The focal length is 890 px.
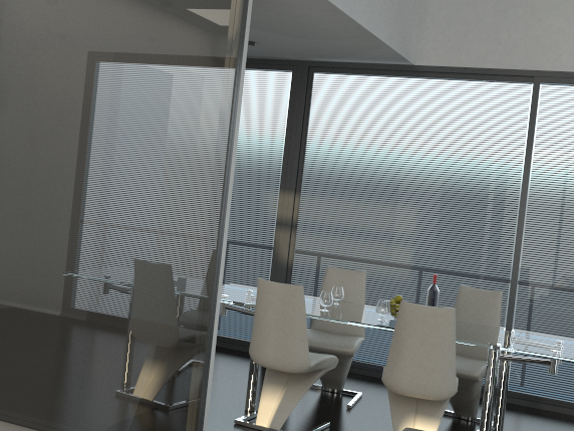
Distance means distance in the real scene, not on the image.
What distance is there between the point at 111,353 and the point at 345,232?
14.4ft

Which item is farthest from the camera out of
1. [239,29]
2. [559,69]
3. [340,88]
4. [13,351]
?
[340,88]

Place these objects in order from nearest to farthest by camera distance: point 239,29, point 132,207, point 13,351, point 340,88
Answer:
point 13,351, point 132,207, point 239,29, point 340,88

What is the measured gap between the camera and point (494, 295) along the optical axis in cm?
666

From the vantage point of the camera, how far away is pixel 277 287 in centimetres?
558

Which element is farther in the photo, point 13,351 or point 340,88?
point 340,88

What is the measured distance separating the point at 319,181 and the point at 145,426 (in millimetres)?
4217

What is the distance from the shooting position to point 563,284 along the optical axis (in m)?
7.32

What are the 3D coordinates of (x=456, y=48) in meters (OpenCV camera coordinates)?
(1.41, -1.40, 7.60)

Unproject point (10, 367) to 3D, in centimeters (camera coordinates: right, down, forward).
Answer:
(-97, 53, 307)

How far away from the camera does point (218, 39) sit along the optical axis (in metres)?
4.36

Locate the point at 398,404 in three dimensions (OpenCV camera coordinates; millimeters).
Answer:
(685, 1165, 5621)

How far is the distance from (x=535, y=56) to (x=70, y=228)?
5123 mm

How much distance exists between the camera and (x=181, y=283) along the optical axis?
4285mm

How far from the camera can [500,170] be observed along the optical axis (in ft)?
24.6

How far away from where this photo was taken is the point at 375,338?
782 cm

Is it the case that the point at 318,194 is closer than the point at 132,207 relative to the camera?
No

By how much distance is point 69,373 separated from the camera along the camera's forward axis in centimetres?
344

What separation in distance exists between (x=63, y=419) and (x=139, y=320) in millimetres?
636

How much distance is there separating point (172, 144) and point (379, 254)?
4.06 metres

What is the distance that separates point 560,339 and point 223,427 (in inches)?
92.1

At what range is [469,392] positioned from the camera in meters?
6.43

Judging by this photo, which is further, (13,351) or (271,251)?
(271,251)
